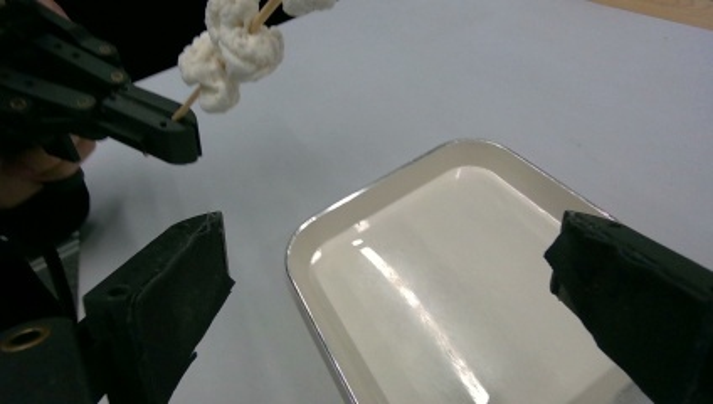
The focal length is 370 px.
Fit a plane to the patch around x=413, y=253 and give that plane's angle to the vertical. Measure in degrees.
about 89°
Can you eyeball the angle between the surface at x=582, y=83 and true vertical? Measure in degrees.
about 90°
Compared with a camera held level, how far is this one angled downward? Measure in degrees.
about 47°
